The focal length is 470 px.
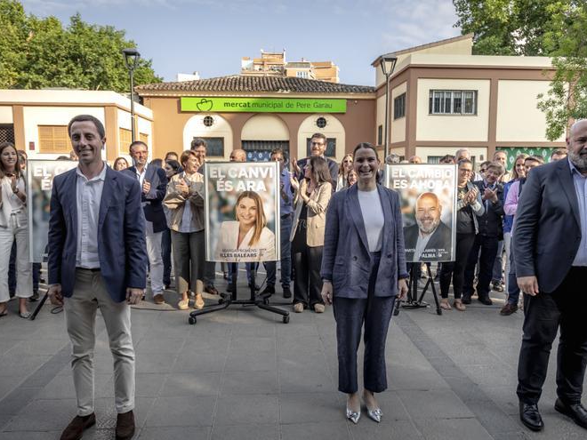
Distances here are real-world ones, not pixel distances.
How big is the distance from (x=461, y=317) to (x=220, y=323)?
9.98 feet

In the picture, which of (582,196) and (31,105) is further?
(31,105)

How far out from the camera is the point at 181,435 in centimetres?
321

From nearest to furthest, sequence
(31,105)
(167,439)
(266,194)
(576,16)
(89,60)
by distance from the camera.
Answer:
(167,439) → (266,194) → (576,16) → (31,105) → (89,60)

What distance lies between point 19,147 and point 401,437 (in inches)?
955

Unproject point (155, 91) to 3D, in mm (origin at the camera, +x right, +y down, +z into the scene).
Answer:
(-7824, -7308, 26860)

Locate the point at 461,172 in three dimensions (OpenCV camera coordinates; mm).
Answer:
(2332, -655, 6495)

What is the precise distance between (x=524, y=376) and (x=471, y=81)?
853 inches

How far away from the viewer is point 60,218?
3.23 meters

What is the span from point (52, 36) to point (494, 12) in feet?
98.9

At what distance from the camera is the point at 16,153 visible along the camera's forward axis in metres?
6.01

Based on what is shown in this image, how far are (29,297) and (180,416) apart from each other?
12.5ft

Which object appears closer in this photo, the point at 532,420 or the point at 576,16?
the point at 532,420

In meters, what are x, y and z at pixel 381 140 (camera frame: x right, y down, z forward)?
(5.12, -4.67, 27.37)

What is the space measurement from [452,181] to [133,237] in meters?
4.38

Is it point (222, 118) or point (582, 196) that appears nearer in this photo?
point (582, 196)

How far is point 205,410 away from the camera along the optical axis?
11.7 ft

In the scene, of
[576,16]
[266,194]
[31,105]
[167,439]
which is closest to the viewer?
[167,439]

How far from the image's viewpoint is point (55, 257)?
10.6ft

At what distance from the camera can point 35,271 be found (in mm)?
6771

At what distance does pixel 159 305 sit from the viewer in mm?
6521

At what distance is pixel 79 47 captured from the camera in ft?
109

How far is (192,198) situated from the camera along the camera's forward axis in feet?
20.1
